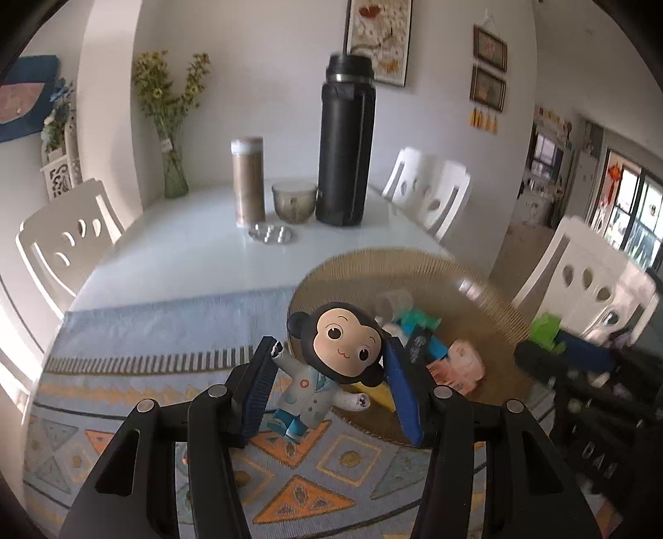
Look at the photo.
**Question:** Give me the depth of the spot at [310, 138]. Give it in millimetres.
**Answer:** 814 mm

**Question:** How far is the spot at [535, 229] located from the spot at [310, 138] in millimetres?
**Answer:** 4351 mm

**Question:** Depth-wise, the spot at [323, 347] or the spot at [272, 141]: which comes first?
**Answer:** The spot at [323, 347]

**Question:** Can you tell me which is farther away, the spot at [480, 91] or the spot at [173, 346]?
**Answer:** The spot at [480, 91]

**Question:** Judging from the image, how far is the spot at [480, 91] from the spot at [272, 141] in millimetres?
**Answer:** 1006 mm

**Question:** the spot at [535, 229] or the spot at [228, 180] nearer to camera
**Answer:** The spot at [228, 180]

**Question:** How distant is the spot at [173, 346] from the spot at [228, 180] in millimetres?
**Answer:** 721 mm

